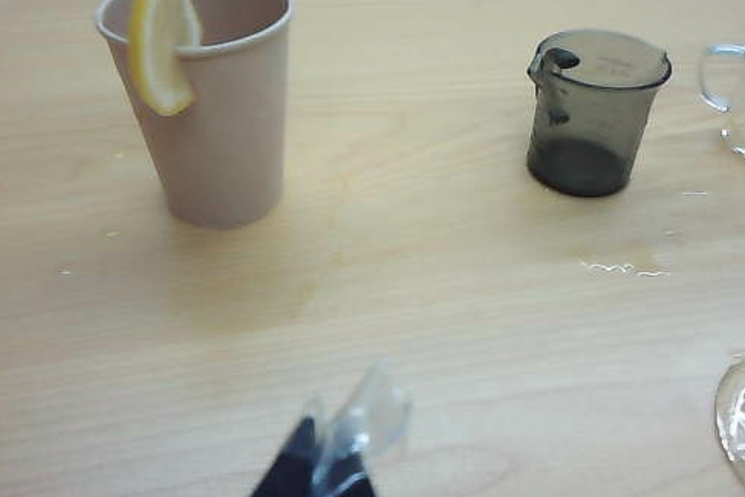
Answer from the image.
Is the measuring cup seen at (598, 112) left or right of the robot hand?
Options: right | left
right
How far ahead of the fingertips is the measuring cup seen at (598, 112), measured along the gripper's pointing direction?
Options: 36 in | 8 in | 14 in | 22 in
8 in
